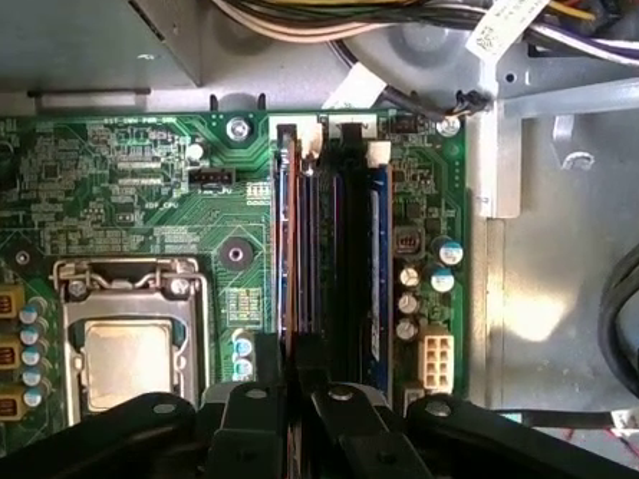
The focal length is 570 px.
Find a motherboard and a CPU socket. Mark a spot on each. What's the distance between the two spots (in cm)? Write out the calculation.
Motherboard: pixel (3, 278), depth ≈ 19.8 cm
CPU socket: pixel (134, 311), depth ≈ 19.5 cm
Difference in the image plane ≈ 4.8 cm
Depth difference = 19.8 - 19.5 = 0.3 cm
Total distance = sqrt(difference in the image plane^2 + depth difference^2) = sqrt(4.8^2 + 0.3^2) = 4.8 cm
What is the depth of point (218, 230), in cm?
19.8
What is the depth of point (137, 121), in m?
0.20
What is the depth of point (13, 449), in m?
0.20
